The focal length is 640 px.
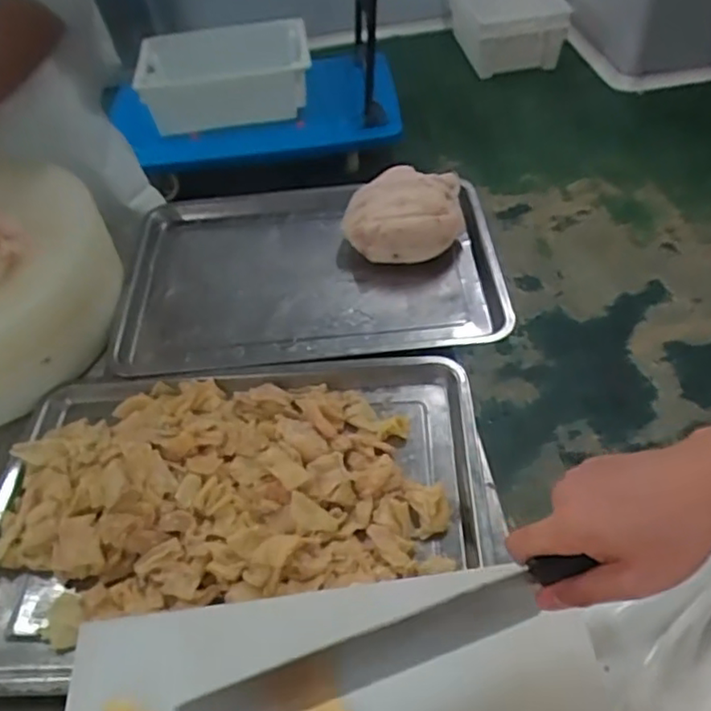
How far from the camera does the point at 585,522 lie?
355 mm

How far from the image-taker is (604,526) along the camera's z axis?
0.353 metres

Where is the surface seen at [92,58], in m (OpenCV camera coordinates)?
(-0.408, -0.461, 0.998)

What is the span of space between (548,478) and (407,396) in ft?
3.004

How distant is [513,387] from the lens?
1.734 meters

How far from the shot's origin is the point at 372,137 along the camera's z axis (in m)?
2.725

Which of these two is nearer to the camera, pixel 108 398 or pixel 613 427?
pixel 108 398

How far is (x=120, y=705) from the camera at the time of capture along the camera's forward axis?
0.436 m

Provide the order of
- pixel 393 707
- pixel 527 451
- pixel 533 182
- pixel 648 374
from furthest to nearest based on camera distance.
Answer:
1. pixel 533 182
2. pixel 648 374
3. pixel 527 451
4. pixel 393 707

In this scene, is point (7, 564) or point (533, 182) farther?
point (533, 182)

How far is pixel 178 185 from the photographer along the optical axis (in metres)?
2.453

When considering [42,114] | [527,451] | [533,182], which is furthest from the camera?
[533,182]

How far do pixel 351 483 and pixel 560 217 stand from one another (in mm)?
1894

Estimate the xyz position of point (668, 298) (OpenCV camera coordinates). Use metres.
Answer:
(0.931, -0.169, 1.911)

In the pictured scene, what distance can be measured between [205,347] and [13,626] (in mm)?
356

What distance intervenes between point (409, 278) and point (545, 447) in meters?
0.867

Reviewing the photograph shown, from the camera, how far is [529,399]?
5.546 ft

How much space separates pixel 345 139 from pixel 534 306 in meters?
1.258

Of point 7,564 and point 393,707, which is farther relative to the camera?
point 7,564

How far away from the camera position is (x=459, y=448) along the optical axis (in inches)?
26.04

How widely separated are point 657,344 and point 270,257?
1303mm

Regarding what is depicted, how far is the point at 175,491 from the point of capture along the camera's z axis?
61.5 cm

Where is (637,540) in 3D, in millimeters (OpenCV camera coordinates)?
(153, 100, 348)
